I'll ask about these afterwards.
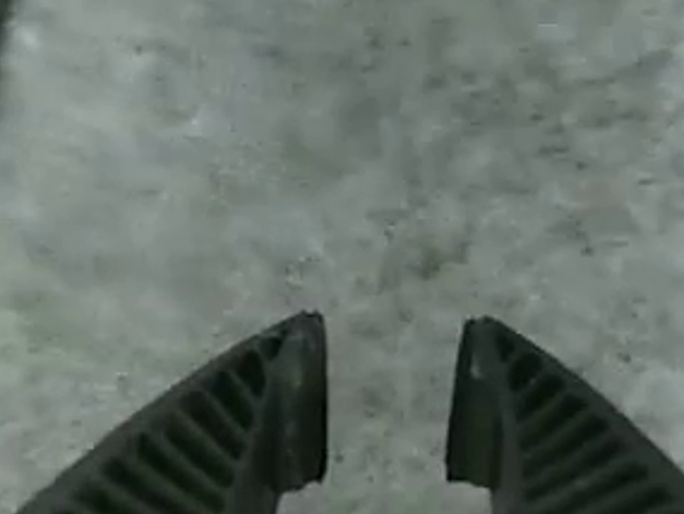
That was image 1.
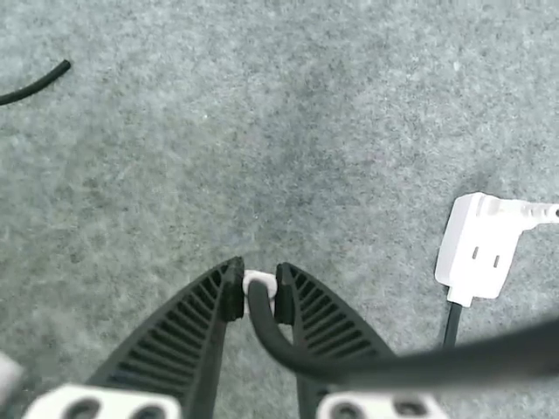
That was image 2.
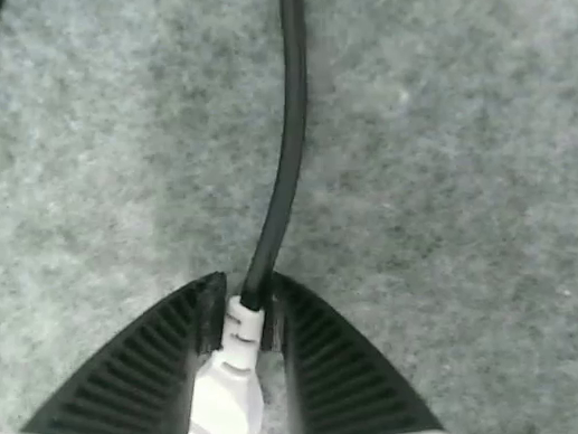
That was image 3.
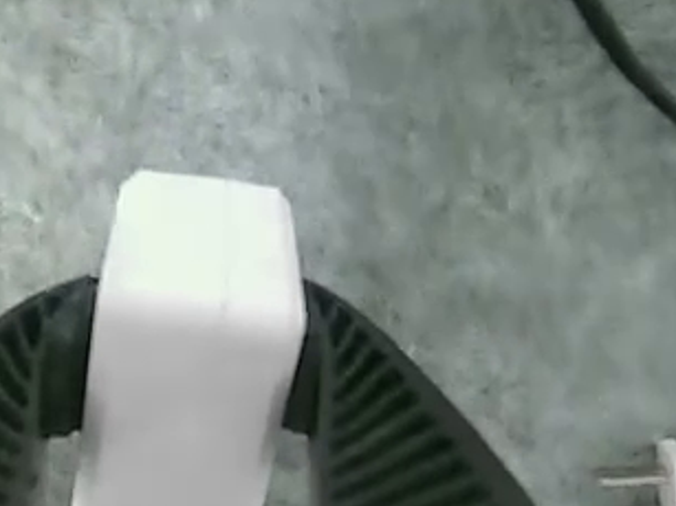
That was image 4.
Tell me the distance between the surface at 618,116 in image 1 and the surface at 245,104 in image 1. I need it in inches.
2.2
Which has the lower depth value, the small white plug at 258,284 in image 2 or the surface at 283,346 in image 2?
surface at 283,346 in image 2
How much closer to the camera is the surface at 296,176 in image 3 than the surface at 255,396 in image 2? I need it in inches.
2.8
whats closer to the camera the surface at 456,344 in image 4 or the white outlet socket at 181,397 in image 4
white outlet socket at 181,397 in image 4
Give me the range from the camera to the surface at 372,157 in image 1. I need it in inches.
6.5
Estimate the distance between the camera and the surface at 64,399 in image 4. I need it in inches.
4.5
